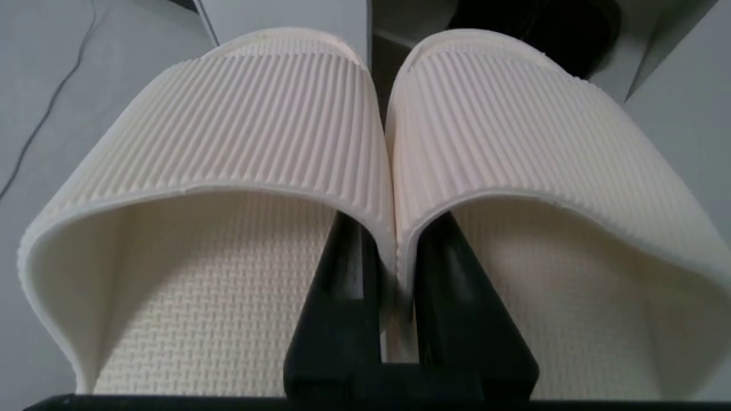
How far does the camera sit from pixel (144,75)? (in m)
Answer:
0.985 meters
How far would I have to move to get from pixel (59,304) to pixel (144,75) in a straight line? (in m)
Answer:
1.023 meters
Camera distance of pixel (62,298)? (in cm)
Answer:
15.5 centimeters
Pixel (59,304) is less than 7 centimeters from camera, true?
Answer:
no
